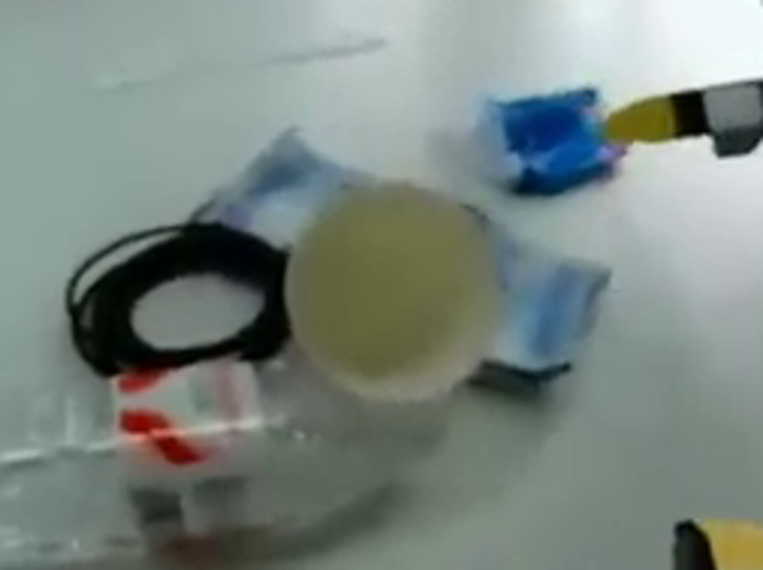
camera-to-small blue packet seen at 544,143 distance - 17.1in
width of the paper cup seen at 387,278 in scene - 2.7in
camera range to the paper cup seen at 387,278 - 8.0in
